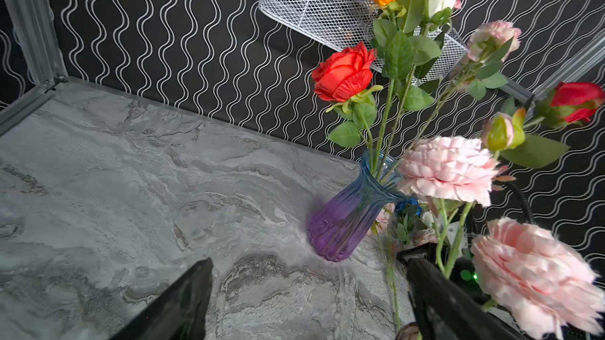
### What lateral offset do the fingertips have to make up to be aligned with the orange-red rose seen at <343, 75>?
0.034 metres right

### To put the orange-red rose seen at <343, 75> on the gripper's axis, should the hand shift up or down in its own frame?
up

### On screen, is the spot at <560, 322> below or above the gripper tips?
below

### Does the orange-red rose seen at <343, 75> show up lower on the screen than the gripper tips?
no

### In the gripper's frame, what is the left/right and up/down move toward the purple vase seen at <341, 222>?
0.052 metres right, 0.214 metres down

